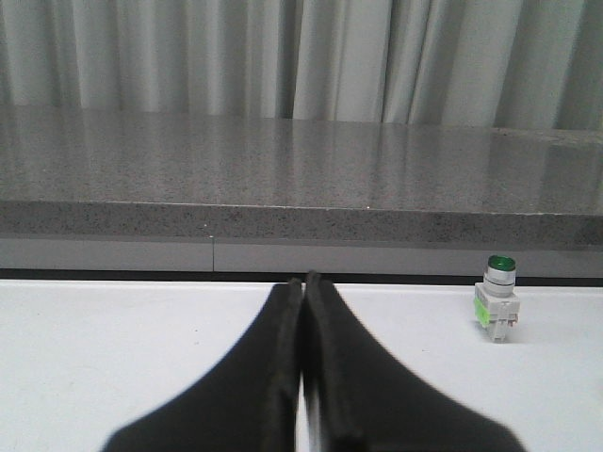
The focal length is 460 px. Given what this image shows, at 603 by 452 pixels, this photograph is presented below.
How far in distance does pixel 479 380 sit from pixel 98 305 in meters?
0.374

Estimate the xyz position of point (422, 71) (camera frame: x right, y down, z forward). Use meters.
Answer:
(0.283, -0.316, 1.093)

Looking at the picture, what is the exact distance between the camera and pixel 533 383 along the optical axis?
15.74 inches

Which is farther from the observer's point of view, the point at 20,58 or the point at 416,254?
the point at 20,58

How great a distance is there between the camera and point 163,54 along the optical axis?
1.055 metres

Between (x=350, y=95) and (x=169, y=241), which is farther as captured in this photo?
(x=350, y=95)

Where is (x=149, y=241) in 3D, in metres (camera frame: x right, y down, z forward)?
(-0.172, 0.041, 0.522)

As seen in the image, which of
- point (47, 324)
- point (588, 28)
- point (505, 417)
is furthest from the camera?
point (588, 28)

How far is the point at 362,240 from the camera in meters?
0.540

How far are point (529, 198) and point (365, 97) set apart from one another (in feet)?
1.933

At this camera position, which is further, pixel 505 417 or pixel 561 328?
pixel 561 328

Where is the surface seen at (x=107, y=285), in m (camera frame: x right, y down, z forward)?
(-0.217, 0.090, 0.518)

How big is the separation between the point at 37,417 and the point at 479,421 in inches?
14.74

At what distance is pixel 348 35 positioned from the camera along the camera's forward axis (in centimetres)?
104.8

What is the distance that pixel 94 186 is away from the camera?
21.32 inches

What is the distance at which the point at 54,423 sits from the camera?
0.336 metres

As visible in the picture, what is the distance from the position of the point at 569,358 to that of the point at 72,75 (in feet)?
3.664

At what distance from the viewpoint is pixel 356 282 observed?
1.873 feet

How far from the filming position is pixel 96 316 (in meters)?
0.462

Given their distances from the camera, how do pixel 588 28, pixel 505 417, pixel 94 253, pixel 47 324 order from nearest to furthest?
pixel 505 417 → pixel 47 324 → pixel 94 253 → pixel 588 28

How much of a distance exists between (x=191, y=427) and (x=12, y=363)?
417 millimetres

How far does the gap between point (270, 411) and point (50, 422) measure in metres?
0.349

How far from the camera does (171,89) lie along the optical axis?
1095 mm
